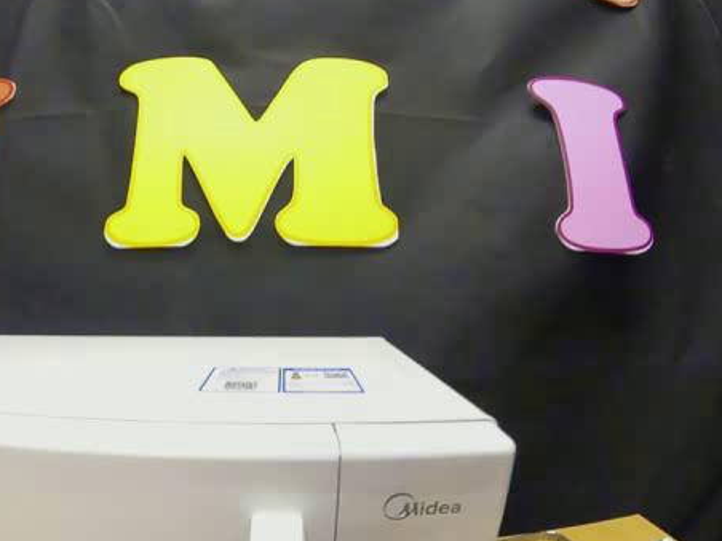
(1) How far off is the spot at pixel (610, 479) from the boxy white microwave oven at (141, 529)? [cm] Leave out the unit.
Solution: 68.0
(2) From where this photo was taken, how far away is the boxy white microwave oven at (141, 529)? [cm] Leave out the unit.
Solution: 15.2
(3) Estimate depth: the spot at pixel (318, 275). [cm] Leave out the unit.
Solution: 57.2
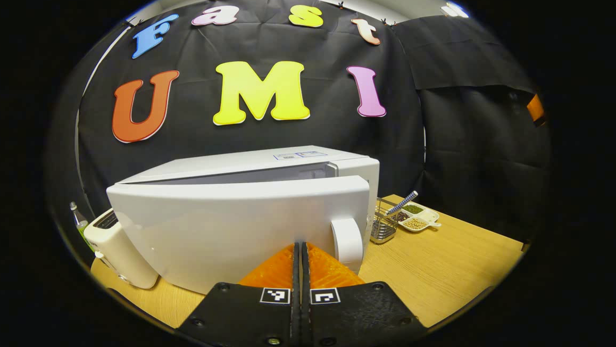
(4) How far off is the spot at pixel (373, 88) from the utensil at (402, 203)? [cm] Leave out the unit.
Solution: 60.8
(5) From where this photo was taken, how far away is the white loop handle at (347, 244)? [cm] Leave out the unit.
Solution: 12.0
(6) Estimate depth: the spot at pixel (355, 45). [cm] Leave out the unit.
Solution: 59.2
